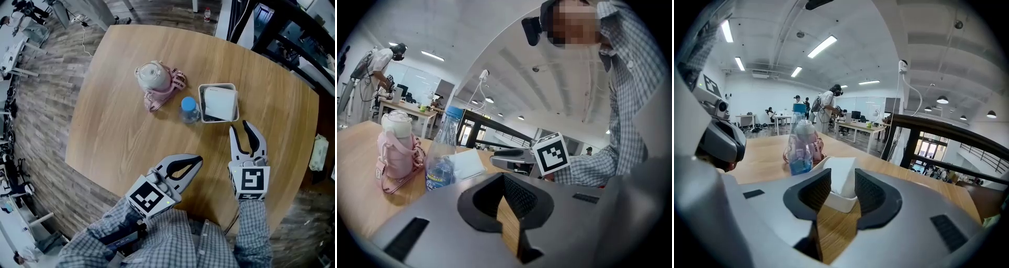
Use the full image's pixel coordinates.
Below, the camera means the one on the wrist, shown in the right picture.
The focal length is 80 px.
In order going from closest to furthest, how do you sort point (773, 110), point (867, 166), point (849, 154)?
1. point (867, 166)
2. point (849, 154)
3. point (773, 110)

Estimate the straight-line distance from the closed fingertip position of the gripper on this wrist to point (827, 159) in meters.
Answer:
0.126

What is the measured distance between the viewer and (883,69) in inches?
127.20

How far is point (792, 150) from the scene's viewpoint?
0.163m

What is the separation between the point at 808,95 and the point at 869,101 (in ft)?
13.994

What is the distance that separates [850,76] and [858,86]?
87.8 centimetres

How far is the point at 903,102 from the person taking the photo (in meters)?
3.741

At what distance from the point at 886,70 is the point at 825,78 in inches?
163.50

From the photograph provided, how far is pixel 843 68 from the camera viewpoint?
3.871 metres

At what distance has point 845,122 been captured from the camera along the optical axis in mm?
1934

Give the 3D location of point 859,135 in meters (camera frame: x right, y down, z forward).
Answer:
(0.868, 0.148, 3.776)

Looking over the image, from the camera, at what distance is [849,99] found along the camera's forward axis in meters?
5.418

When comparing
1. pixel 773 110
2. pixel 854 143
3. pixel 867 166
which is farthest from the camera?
pixel 773 110

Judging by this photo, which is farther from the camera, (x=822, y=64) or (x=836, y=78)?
(x=836, y=78)

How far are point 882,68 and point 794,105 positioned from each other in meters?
5.019

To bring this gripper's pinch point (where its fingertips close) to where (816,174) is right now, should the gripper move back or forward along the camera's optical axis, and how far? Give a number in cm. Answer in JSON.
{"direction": "back", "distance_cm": 2.4}

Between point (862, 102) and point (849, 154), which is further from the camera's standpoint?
point (862, 102)

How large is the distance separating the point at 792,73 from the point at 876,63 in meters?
4.091

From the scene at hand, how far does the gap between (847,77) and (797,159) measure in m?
6.156

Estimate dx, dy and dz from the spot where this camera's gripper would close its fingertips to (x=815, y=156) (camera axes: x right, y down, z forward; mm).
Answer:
(-108, 51, 217)

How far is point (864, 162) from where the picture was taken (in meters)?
0.362

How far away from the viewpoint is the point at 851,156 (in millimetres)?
410

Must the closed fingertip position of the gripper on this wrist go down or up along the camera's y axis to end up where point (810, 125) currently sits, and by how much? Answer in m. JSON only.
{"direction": "up", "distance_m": 0.079}

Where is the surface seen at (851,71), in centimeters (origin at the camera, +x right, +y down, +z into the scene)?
(56.7, -367.3, 401.1)

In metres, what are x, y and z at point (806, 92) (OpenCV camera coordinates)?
(-2.541, -2.819, 5.031)

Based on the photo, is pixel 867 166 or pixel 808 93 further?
pixel 808 93

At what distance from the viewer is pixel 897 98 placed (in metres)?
3.949
